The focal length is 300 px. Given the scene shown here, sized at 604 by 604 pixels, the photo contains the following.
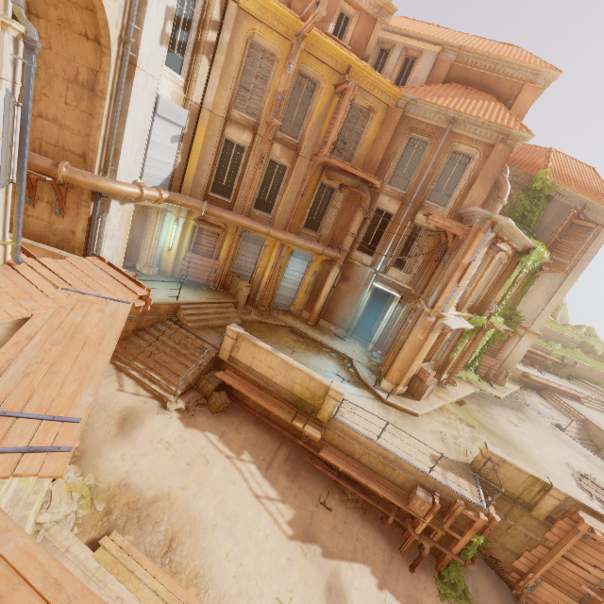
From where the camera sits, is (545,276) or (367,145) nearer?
(367,145)

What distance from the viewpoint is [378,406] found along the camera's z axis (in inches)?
533

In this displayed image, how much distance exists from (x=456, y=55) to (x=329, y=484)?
22173 mm

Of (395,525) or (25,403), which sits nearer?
(25,403)

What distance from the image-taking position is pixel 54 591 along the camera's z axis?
341 centimetres

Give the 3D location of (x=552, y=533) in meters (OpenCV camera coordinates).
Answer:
(9.31, 8.61, 11.23)

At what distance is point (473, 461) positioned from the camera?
39.9 ft

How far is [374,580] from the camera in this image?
32.1 ft

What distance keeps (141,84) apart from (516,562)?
22442mm

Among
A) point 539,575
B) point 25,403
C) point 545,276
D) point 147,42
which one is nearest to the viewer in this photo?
point 25,403

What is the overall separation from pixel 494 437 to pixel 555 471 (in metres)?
2.92

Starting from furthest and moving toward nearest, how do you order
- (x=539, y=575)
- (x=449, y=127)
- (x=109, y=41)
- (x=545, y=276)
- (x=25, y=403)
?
1. (x=545, y=276)
2. (x=449, y=127)
3. (x=539, y=575)
4. (x=109, y=41)
5. (x=25, y=403)

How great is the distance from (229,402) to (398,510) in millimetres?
7391

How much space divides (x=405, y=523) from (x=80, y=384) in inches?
455

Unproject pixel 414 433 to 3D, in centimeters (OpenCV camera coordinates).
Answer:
(475, 554, 1272)

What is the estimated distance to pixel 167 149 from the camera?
40.8ft

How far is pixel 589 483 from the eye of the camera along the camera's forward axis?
14.4 m

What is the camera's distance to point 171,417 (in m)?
10.9

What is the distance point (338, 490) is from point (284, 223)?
41.3ft

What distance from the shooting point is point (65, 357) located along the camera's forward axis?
5.12m

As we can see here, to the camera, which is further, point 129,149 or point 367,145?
point 367,145

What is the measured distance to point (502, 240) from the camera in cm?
1273

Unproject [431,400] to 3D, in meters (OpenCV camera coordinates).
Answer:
(6.74, 5.13, 15.70)
